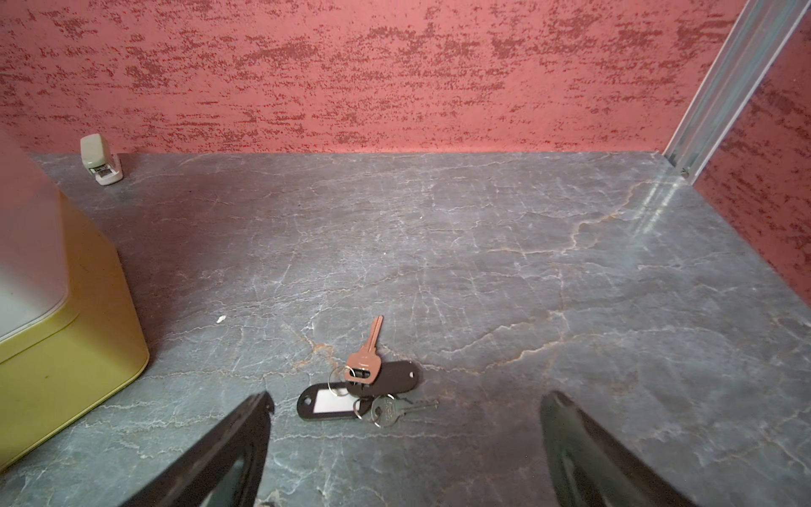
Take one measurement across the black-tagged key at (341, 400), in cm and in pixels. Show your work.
Physical span: about 4.9 cm
Edge pixels: (297, 402), (371, 399)
Span in the image = sqrt((371 - 297)^2 + (402 - 399)^2) = 74 px
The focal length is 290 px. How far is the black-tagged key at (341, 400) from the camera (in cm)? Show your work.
Depth = focal length * physical span / span in the image = 290 * 4.9 / 74 = 19.2 cm
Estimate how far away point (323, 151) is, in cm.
47.3
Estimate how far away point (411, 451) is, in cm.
16.5
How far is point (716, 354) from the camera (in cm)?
19.0
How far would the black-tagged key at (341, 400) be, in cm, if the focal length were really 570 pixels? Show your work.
Depth = focal length * physical span / span in the image = 570 * 4.9 / 74 = 37.7 cm
